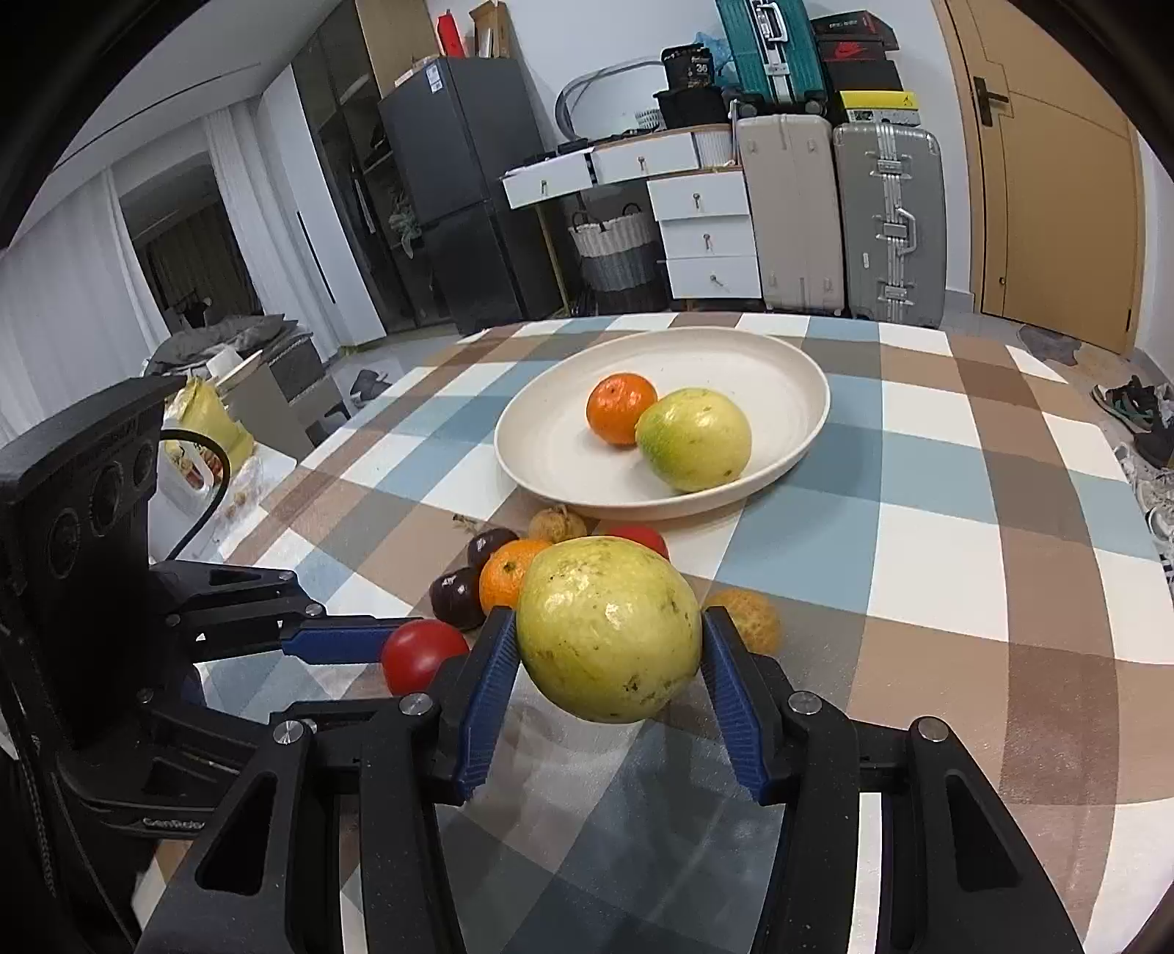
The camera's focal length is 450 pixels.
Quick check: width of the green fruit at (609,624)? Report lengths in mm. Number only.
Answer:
48
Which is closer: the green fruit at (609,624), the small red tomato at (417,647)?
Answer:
green fruit
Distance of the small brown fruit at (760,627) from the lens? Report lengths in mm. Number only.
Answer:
148
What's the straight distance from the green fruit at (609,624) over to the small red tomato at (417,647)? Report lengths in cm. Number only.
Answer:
8.4
